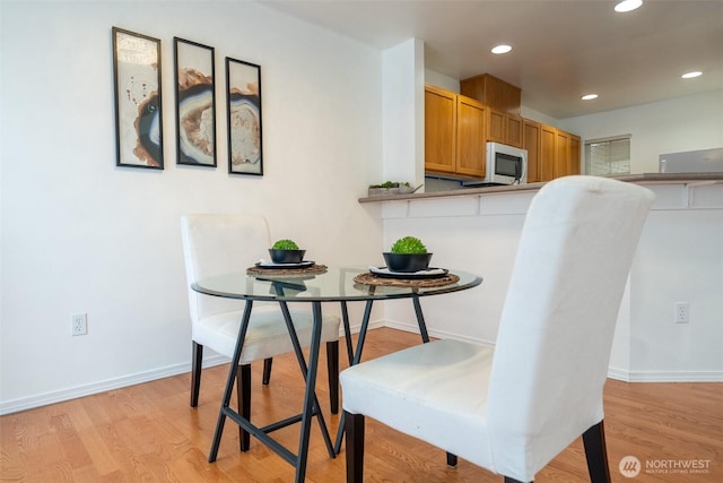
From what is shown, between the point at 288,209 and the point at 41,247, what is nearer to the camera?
the point at 41,247

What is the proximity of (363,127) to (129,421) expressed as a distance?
2.60 meters

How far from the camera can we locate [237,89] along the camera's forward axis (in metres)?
2.71

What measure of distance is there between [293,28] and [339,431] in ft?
8.84

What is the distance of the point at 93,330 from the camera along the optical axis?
221 cm

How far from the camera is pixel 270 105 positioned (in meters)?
2.91

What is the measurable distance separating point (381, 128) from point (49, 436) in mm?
2978

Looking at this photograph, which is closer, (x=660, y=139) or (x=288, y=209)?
(x=288, y=209)

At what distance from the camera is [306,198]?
3121mm

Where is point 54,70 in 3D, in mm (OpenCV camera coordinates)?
(-1509, -839, 2066)

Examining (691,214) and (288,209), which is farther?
(288,209)

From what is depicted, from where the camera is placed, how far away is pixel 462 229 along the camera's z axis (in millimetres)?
3043

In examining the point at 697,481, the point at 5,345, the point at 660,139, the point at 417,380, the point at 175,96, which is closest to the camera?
the point at 417,380

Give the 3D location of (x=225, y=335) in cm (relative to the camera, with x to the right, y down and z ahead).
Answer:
(-55, 38, 170)

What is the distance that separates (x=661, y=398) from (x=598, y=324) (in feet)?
5.44

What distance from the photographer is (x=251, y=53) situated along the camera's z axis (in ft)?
9.17

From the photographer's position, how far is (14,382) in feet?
6.53

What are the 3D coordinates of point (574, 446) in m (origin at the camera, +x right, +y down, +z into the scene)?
(0.82, 0.78, 1.61)

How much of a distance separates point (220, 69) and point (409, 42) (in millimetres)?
1596

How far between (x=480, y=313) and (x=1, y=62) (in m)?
3.02

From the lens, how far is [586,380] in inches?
35.3

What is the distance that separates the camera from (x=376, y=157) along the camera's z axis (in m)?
3.60

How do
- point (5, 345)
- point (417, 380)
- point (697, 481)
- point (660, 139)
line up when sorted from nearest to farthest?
point (417, 380) < point (697, 481) < point (5, 345) < point (660, 139)
